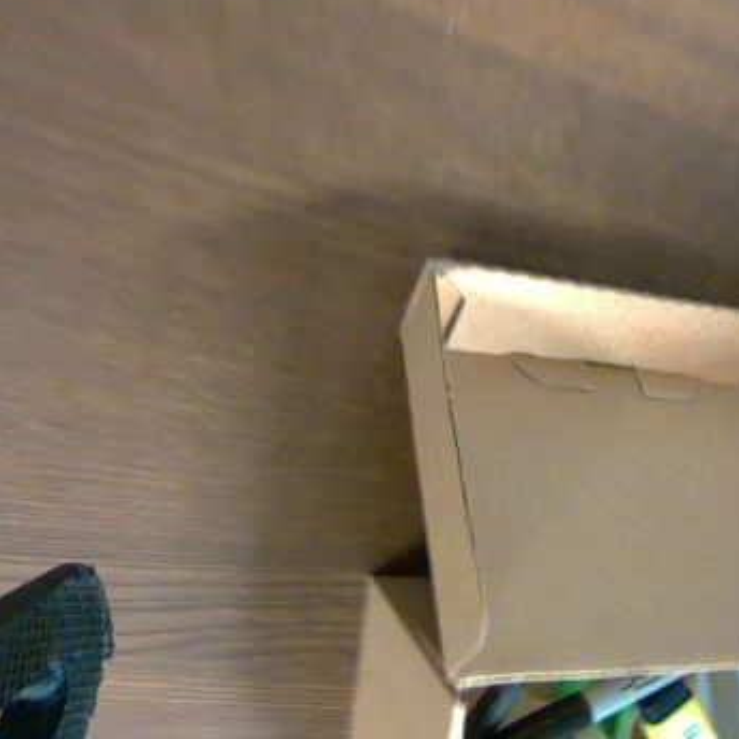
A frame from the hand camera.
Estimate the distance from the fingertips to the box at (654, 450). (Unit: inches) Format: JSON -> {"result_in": 8.5}
